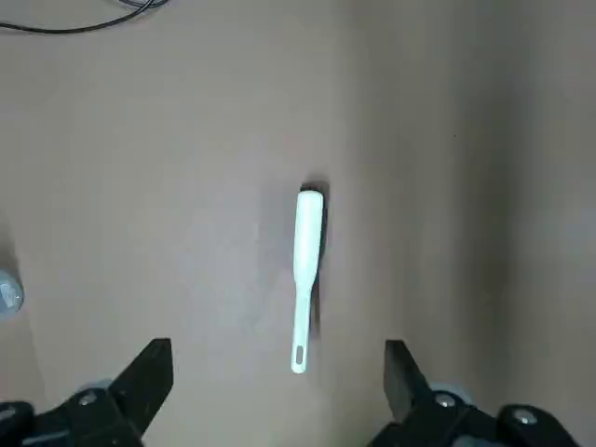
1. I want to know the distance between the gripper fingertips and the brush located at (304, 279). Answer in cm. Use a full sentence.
The Euclidean distance from the gripper fingertips to the brush located at (304, 279) is 40.5 centimeters.
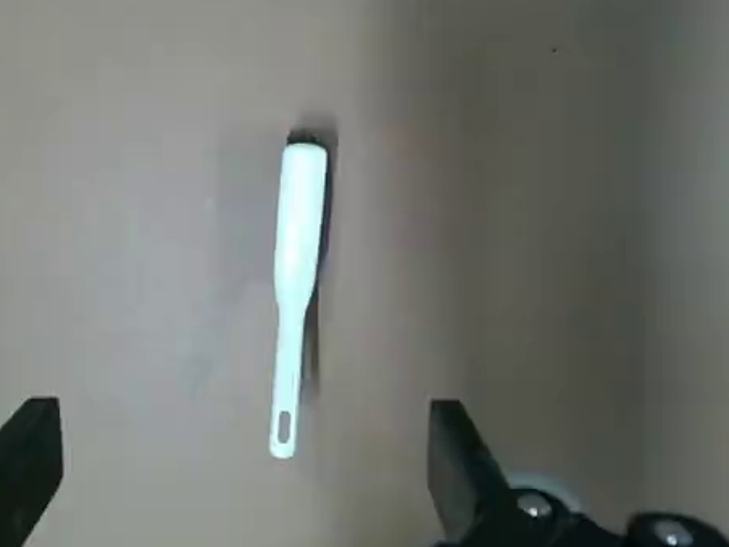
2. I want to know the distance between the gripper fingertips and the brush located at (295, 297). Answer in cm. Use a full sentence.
The Euclidean distance from the gripper fingertips to the brush located at (295, 297) is 40.7 centimeters.
